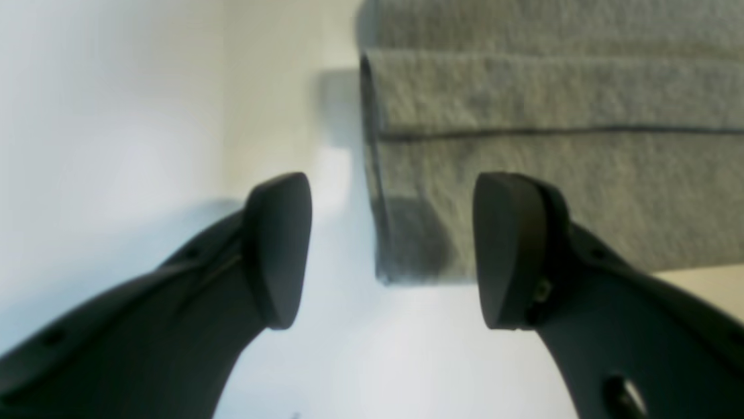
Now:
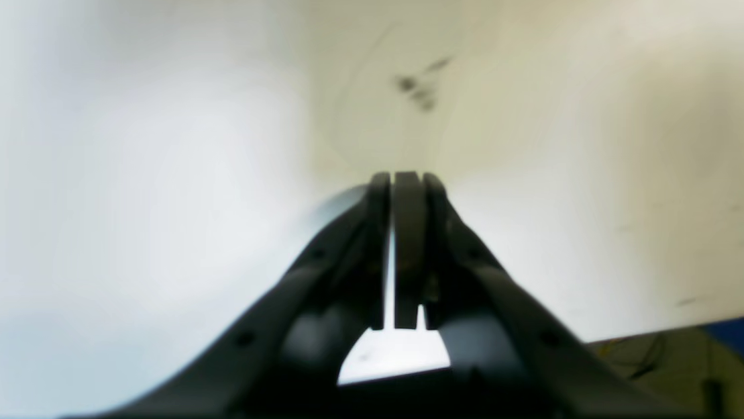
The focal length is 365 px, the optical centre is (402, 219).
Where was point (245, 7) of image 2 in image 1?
out of view
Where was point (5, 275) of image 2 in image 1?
out of view
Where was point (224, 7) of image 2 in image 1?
out of view
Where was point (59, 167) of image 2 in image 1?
out of view
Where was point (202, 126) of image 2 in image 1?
out of view
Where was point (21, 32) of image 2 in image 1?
out of view
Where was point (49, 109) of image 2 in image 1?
out of view
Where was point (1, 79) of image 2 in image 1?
out of view
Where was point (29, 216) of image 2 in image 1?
out of view
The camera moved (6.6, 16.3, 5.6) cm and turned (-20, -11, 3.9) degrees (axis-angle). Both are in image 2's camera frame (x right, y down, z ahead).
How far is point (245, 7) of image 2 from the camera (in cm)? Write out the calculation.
Match in image 1: out of view, so can't triangulate
Estimated depth: about 11.2 cm
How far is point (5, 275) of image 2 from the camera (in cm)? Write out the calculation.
Match in image 1: out of view, so can't triangulate
Estimated depth: about 14.0 cm
